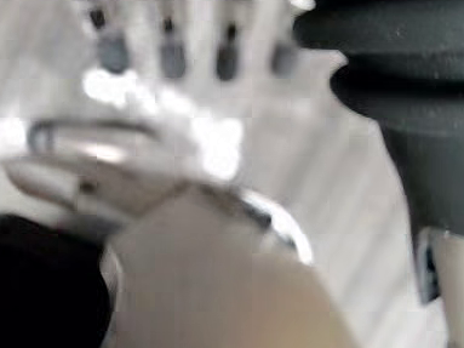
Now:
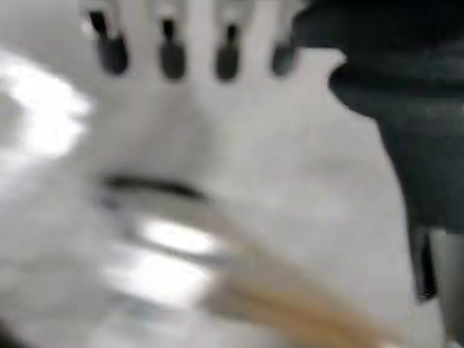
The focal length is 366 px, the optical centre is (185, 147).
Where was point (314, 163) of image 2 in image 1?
hidden
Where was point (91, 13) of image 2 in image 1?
on the gripper
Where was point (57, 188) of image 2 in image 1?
hidden
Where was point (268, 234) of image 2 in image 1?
[395, 225]
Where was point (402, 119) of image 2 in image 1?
on the gripper
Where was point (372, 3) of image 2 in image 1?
on the gripper
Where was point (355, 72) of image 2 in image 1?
on the gripper
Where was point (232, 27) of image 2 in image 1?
on the gripper
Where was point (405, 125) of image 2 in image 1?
on the gripper
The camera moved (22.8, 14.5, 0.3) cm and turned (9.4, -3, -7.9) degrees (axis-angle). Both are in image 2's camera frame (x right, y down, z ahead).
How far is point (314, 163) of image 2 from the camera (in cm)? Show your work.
Same point in image 1: hidden, so can't triangulate
Depth ~ 56.3 cm
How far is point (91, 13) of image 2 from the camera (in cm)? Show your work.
Same point in image 1: it moves with the camera, so can't triangulate
Depth ~ 14.9 cm
